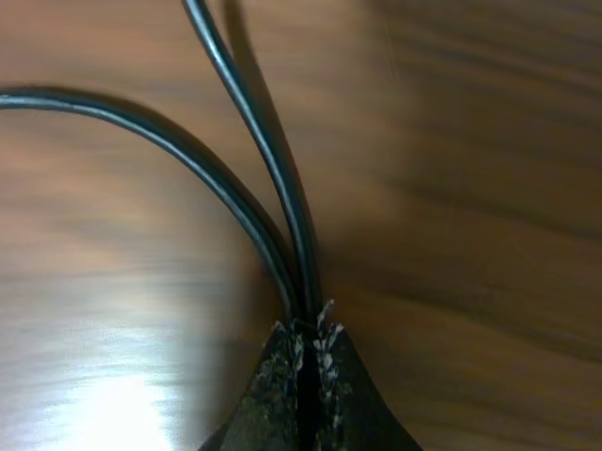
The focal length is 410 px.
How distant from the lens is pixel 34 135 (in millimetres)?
98

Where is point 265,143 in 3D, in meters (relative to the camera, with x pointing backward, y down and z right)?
(-0.099, -0.020, -0.009)

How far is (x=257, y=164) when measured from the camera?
10.1 cm

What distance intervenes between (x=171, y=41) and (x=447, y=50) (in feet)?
0.229

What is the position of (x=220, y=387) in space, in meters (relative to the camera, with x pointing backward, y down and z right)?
(-0.100, 0.040, -0.020)

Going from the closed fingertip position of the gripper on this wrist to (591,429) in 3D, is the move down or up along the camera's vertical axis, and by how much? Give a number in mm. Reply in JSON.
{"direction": "down", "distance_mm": 18}

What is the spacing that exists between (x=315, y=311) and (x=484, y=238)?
0.154ft

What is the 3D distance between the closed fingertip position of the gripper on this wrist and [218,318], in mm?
24

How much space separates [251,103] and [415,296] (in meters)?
0.063

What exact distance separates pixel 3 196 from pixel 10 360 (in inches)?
1.56

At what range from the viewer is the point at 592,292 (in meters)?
0.105

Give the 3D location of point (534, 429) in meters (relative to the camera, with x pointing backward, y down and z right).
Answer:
(-0.103, 0.052, 0.060)

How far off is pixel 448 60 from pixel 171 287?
90 millimetres

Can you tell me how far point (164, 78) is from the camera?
0.100 metres

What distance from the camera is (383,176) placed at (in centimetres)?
10.2

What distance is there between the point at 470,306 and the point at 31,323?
0.108 m

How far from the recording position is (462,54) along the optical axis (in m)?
0.104

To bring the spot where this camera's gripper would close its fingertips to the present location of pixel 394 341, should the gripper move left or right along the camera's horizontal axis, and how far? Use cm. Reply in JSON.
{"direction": "right", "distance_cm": 2.4}

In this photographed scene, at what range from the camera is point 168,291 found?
9.9 cm

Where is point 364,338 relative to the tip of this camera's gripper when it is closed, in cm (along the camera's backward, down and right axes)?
(-0.6, -0.6, 1.6)

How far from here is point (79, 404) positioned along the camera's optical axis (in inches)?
3.85

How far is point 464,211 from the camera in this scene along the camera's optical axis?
10.3 centimetres
